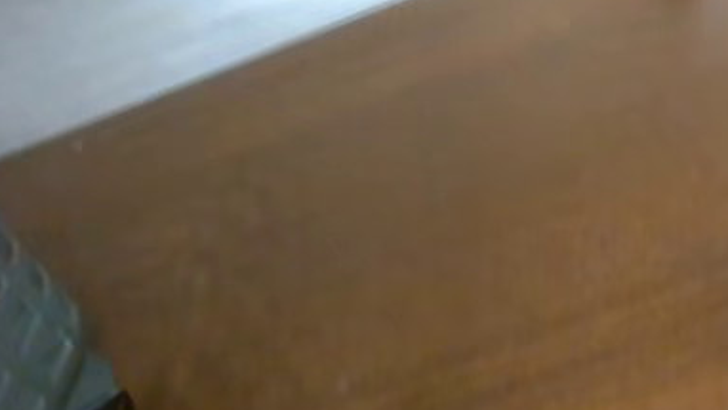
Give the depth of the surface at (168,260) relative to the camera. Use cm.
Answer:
From where the picture was taken, the surface at (168,260) is about 42.7 centimeters away.
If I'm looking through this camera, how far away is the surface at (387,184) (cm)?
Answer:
Seen from the camera, the surface at (387,184) lies at a depth of 38.5 centimeters.
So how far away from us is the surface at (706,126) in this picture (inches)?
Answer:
The surface at (706,126) is at a depth of 11.9 inches.
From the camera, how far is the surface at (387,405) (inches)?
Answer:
The camera is separated from the surface at (387,405) by 10.8 inches.
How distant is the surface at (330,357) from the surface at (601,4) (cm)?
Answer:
A straight line from the surface at (601,4) to the surface at (330,357) would be 30.9 centimeters long.
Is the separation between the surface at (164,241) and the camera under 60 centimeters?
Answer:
yep
